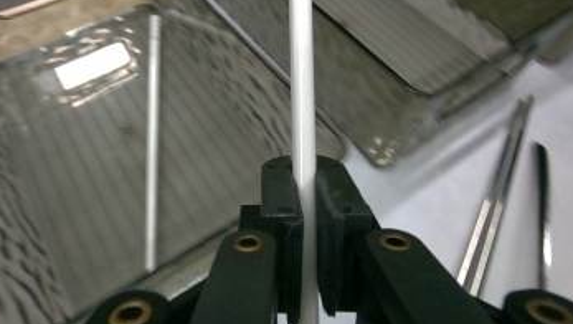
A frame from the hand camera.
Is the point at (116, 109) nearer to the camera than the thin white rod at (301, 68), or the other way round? the thin white rod at (301, 68)
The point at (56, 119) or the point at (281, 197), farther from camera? the point at (56, 119)
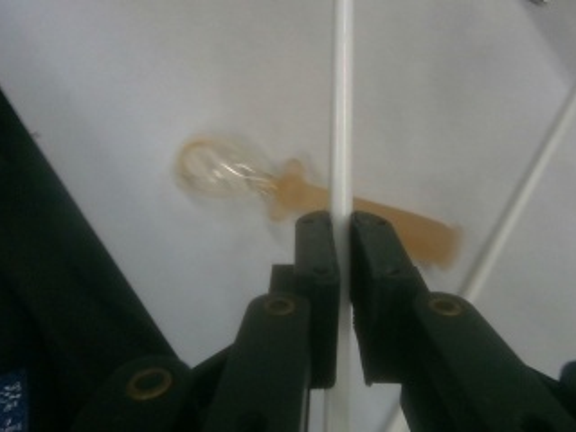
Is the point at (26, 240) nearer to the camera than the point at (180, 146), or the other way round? the point at (180, 146)
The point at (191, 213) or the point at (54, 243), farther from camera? the point at (54, 243)
